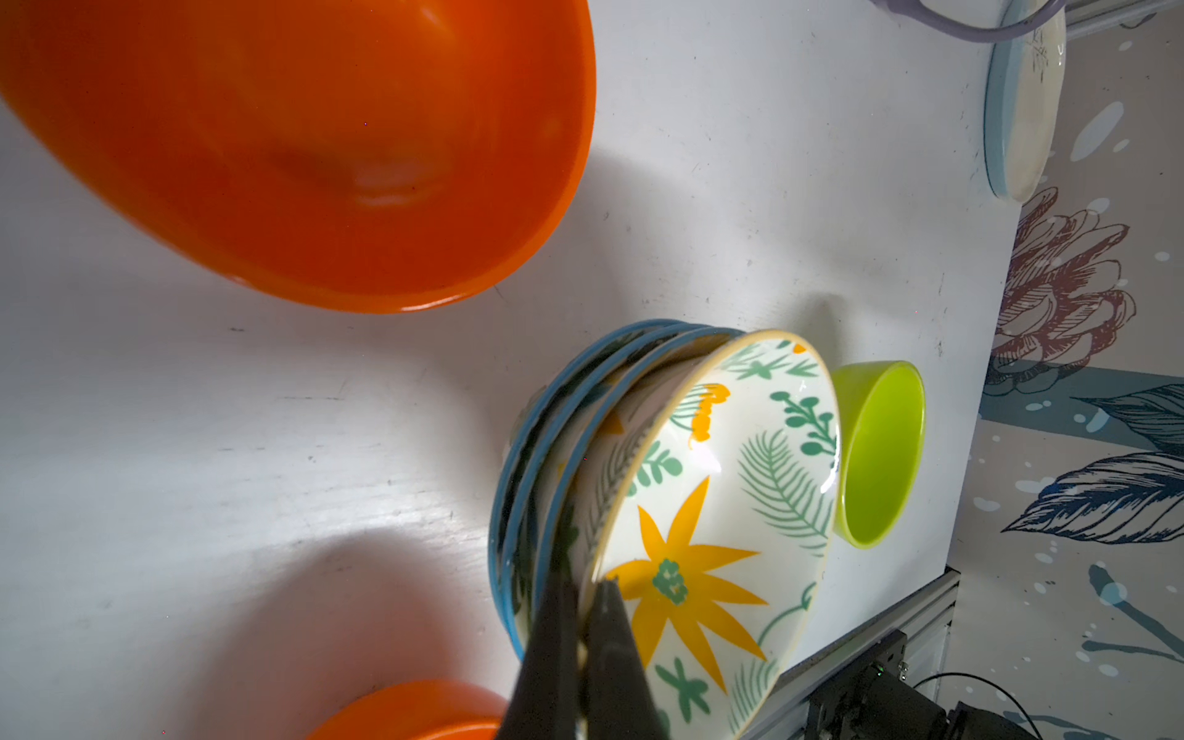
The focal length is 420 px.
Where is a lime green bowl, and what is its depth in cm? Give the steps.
Pixel: (885, 486)
Edge pixels: (878, 362), (881, 540)
Size in pixels = sqrt((881 - 878)^2 + (540 - 362)^2) = 178 px
True size: about 11.4 cm
Distance from the camera = focal length * true size / size in pixels = 420 * 11.4 / 178 = 26.9 cm
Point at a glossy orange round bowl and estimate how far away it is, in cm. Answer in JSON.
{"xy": [347, 147], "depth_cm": 12.2}
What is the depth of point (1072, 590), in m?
0.53
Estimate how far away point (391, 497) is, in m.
0.15
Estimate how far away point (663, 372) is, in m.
0.10
